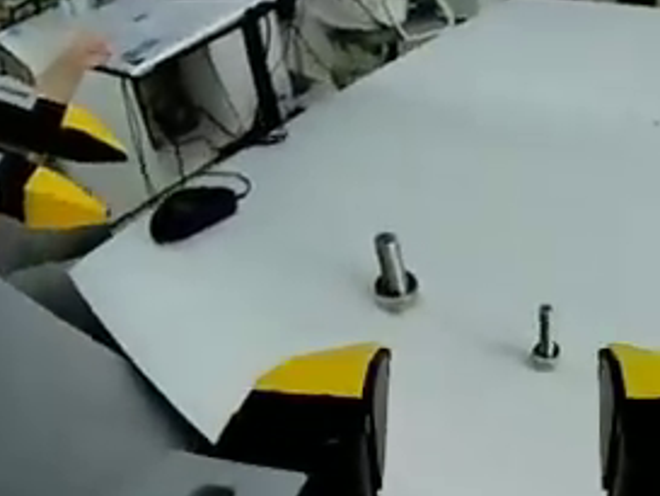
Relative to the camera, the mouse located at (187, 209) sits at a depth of 56.5 centimetres.
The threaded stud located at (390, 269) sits 40.0 centimetres from the camera.
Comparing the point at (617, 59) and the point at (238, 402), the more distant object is the point at (617, 59).
